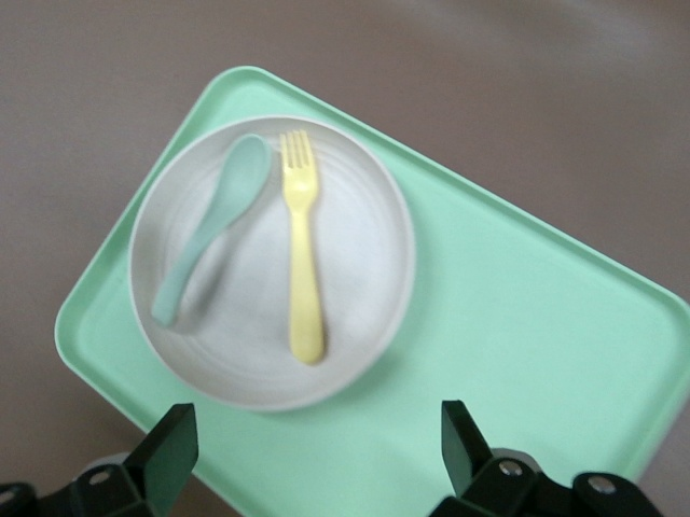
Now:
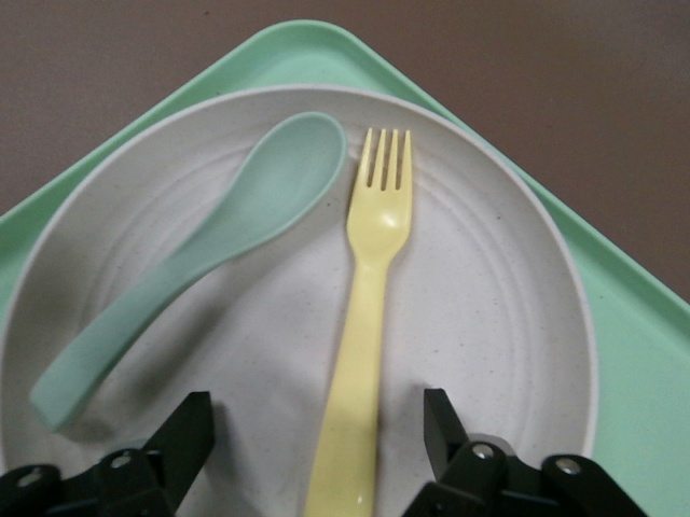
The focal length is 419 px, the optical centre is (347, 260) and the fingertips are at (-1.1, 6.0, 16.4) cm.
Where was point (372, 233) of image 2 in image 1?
[296, 194]
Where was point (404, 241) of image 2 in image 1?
[314, 195]
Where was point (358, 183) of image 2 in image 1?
[284, 166]
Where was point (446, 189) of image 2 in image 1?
[333, 156]
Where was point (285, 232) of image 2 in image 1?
[251, 205]
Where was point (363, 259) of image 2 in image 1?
[294, 210]
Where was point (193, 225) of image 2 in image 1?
[203, 214]
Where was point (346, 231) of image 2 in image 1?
[283, 195]
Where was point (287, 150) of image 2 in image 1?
[240, 160]
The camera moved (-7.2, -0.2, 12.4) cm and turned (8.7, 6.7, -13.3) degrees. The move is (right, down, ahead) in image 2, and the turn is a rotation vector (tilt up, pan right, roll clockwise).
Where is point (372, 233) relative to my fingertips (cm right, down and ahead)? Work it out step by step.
Match in image 1: (296, 194)
Lens distortion: small
Without the rotation = (296, 194) rotated by (-8.7, -6.7, 13.3) degrees = (256, 241)
Disparity in x = 256 - 372 = -116 px
Pixels from centre = 256 - 347 = -91 px
Depth = (focal length · move right - pixels from centre · move ahead) / disparity = (419 · (-7.2) - (-91) · 12.4) / (-116) = (-3016.8 - (-1128.4)) / (-116) = -1888.4 / (-116) = 16.3 cm
Right of the camera = (x - centre x) · depth / focal length = (372 - 347) · 16.3 / 419 = 1.0 cm
Down from the camera = (y - centre y) · depth / focal length = (233 - 260) · 16.3 / 419 = -1.1 cm
Offset = (right, down, depth) - fingertips = (1.0, -1.1, 16.3) - (-1.1, 6.0, 16.4) = (2.1, -7.1, -0.1) cm
Between the fingers? no
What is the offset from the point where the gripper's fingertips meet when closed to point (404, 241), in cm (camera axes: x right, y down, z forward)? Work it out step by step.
Match in image 1: (314, 195)
Lens distortion: small
Without the rotation = (314, 195) rotated by (-8.7, -6.7, 13.3) degrees = (274, 247)
Disparity in x = 274 - 404 = -130 px
Pixels from centre = 274 - 347 = -73 px
Depth = (focal length · move right - pixels from centre · move ahead) / disparity = (419 · (-7.2) - (-73) · 12.4) / (-130) = (-3016.8 - (-905.2)) / (-130) = -2111.6 / (-130) = 16.2 cm
Right of the camera = (x - centre x) · depth / focal length = (404 - 347) · 16.2 / 419 = 2.2 cm
Down from the camera = (y - centre y) · depth / focal length = (241 - 260) · 16.2 / 419 = -0.7 cm
Offset = (right, down, depth) - fingertips = (2.2, -0.7, 16.2) - (-1.1, 6.0, 16.4) = (3.3, -6.7, -0.2) cm
Between the fingers? no
